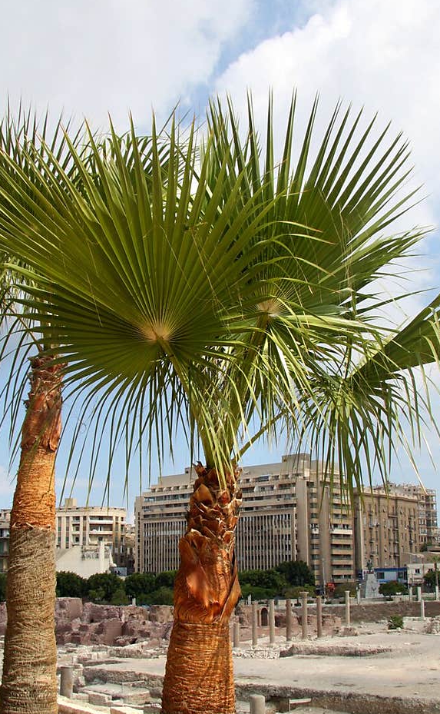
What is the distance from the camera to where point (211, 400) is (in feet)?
13.9

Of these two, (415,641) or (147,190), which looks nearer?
(147,190)

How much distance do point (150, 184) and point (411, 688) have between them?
54.2ft

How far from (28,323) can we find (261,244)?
2094 mm

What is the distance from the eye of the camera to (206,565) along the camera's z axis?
4.07 meters

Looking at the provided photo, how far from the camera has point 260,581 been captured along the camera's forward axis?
74933 millimetres

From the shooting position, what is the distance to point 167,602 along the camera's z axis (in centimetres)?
5376

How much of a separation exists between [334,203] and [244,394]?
1257mm

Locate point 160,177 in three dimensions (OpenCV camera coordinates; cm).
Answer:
(-29, -86, 360)

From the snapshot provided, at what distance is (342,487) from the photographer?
4.54 m

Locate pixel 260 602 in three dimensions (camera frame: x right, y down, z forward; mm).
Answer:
(3431, 20607, 58684)

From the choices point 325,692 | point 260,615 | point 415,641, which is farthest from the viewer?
point 260,615

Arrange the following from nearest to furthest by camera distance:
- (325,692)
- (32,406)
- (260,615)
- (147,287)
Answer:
1. (147,287)
2. (32,406)
3. (325,692)
4. (260,615)

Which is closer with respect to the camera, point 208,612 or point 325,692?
point 208,612

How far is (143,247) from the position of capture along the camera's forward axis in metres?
3.66

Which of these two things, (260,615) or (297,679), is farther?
(260,615)

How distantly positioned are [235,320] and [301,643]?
98.0 ft

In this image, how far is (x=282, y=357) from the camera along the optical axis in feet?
12.1

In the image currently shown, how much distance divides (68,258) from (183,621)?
2.14m

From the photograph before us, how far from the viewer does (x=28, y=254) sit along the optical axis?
3.80 m

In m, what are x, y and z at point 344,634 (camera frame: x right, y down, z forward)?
(7.20, 15.97, 40.18)

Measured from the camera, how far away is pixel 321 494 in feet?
15.7

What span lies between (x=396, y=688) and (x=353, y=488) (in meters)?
14.7
